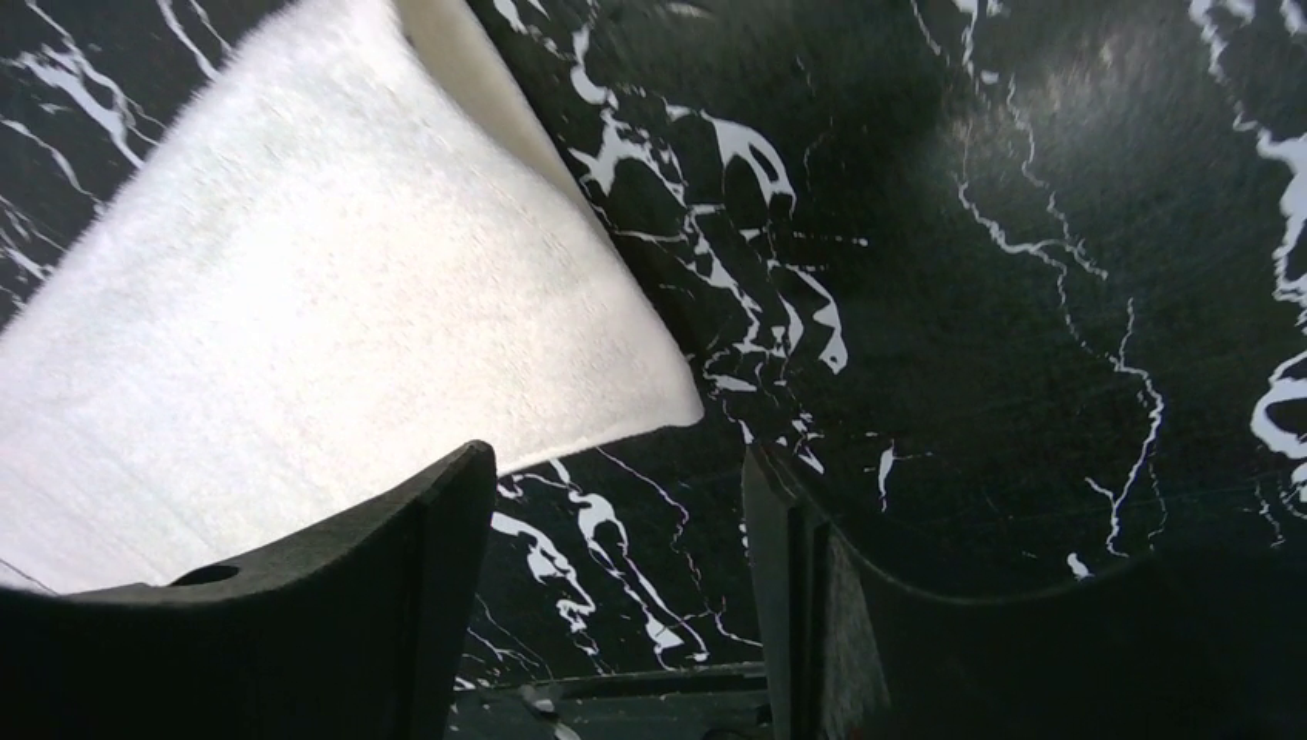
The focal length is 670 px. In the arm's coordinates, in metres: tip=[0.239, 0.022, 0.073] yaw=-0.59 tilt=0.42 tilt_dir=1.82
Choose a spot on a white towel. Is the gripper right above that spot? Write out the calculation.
White towel: pixel (338, 301)
Where the gripper would land: (689, 320)
Gap right in the image ~ -0.119 m
Gap up in the image ~ -0.007 m (as if seen from straight overhead; perspective puts the point's pixel above the landing spot)
Image right, in the arm's axes = (cos(yaw), sin(yaw)) = (cos(-0.59), sin(-0.59)) = (0.831, -0.556)
Image up, in the arm's axes = (-sin(yaw), cos(yaw)) = (0.556, 0.831)
Move = gap right * image right + gap up * image up = -0.119 * (0.831, -0.556) + (-0.007) * (0.556, 0.831) = (-0.103, 0.060) m
Target = tip + move = (0.239, 0.022) + (-0.103, 0.060) = (0.136, 0.082) m
Distance to move = sqrt((-0.103)**2 + 0.060**2) = 0.119 m
Lined up (within 0.02 m)? 0.119 >= 0.02, so no
